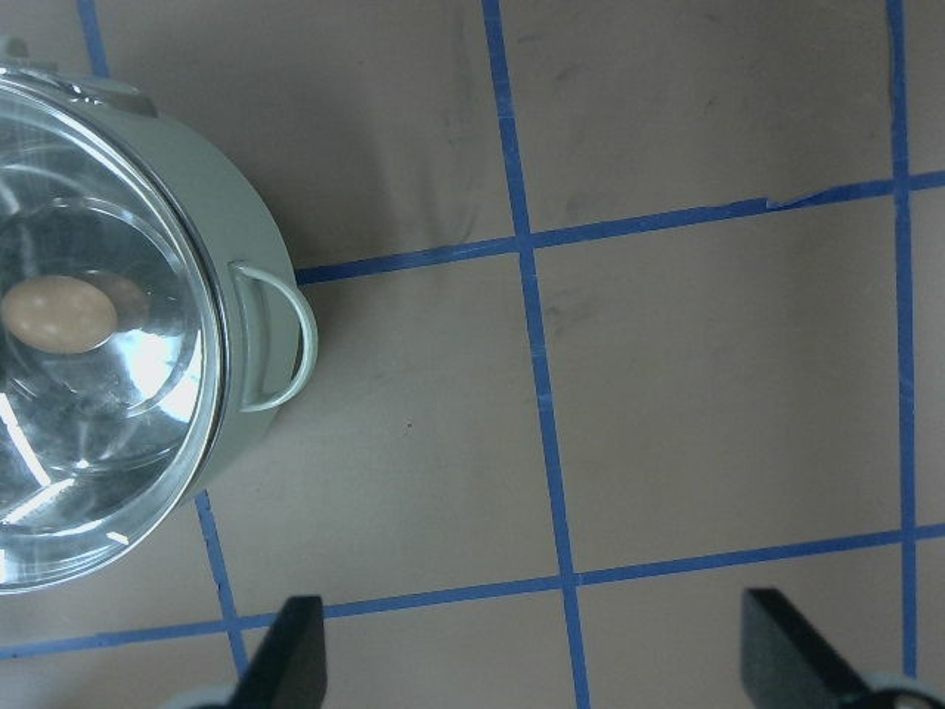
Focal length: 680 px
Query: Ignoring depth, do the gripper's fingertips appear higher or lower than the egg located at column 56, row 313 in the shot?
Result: lower
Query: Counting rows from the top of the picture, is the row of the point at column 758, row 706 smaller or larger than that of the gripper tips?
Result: larger
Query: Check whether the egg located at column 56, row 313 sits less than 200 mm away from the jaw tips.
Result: no
